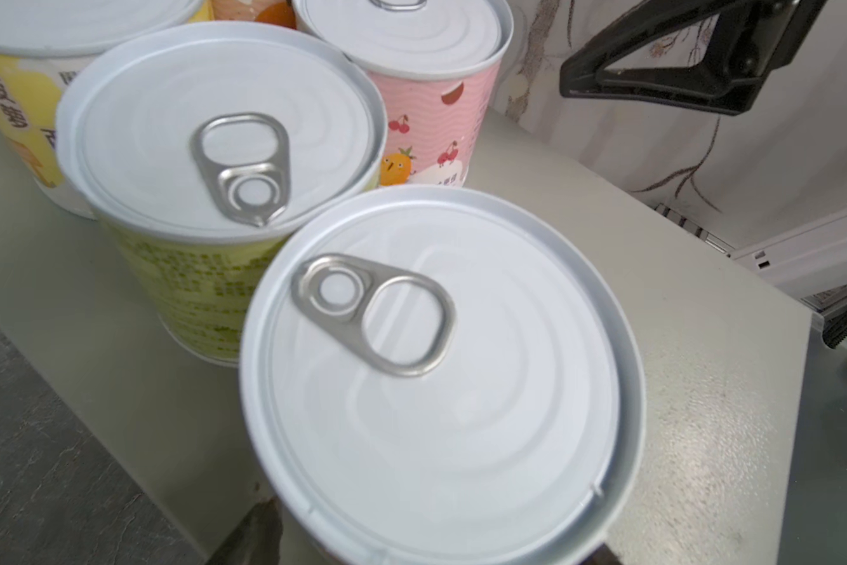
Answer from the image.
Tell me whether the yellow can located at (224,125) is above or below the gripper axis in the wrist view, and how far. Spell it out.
seven centimetres up
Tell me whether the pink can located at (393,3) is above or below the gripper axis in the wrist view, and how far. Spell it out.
ten centimetres up
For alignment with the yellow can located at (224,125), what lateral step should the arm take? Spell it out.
four centimetres left
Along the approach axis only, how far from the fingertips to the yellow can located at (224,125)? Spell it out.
five centimetres
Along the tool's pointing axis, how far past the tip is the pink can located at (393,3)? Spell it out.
ten centimetres
